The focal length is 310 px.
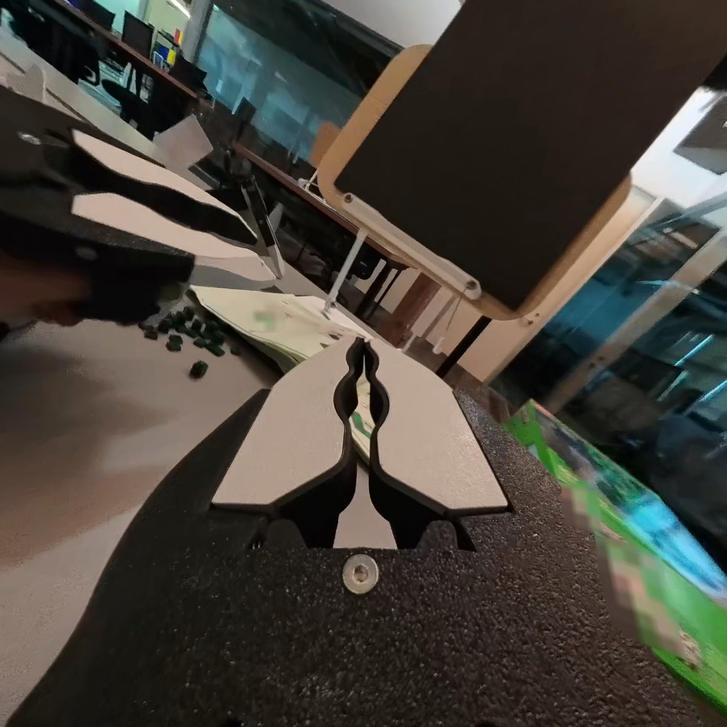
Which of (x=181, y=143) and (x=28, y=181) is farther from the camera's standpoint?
(x=181, y=143)

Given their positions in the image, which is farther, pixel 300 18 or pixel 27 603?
pixel 300 18

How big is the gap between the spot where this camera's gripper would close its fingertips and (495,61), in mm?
454

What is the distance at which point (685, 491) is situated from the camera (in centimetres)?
254.3

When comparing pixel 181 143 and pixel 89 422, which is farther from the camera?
pixel 181 143

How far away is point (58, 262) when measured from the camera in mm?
107

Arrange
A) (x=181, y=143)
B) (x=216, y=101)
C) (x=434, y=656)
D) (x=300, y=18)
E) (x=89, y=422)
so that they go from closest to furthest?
(x=434, y=656), (x=89, y=422), (x=181, y=143), (x=300, y=18), (x=216, y=101)

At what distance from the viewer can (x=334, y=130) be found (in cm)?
168.8

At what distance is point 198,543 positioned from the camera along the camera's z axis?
0.057m

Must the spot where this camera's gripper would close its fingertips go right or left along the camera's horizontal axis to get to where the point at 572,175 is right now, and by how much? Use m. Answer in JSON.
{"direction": "right", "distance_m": 0.243}

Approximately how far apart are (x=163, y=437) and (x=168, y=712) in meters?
0.172

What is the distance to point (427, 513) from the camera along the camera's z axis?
0.064m

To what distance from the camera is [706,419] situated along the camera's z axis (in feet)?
13.197

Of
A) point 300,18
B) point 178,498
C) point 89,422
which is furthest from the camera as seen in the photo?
point 300,18

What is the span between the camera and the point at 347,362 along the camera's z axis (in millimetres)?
107

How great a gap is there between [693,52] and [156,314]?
59.5 cm

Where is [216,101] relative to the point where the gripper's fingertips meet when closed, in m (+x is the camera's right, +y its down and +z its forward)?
(-2.105, -3.752, 4.232)

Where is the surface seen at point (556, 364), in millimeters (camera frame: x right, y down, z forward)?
(2205, 15, 3493)

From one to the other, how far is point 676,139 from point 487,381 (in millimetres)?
2711

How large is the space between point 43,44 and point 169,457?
4.644 meters

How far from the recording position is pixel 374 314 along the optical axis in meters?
3.530

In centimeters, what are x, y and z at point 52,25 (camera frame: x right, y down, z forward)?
(-256.6, -279.4, 251.9)

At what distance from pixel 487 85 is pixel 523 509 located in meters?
0.496

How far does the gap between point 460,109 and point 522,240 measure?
0.595 feet

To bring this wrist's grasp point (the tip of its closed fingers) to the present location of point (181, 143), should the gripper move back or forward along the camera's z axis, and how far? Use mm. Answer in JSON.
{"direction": "forward", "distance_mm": 2486}

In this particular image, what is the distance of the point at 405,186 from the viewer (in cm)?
38.6

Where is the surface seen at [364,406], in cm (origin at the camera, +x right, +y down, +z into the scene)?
(0.1, 4.4, 31.2)
